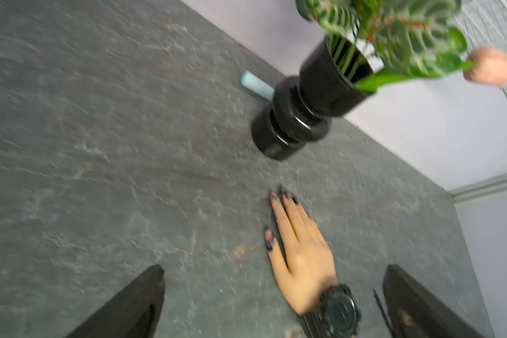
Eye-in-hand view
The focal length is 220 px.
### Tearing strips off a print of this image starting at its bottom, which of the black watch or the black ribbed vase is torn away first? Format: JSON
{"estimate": "the black watch"}

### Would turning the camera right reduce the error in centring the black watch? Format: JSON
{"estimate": "yes"}

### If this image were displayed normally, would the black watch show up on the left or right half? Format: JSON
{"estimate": "right"}

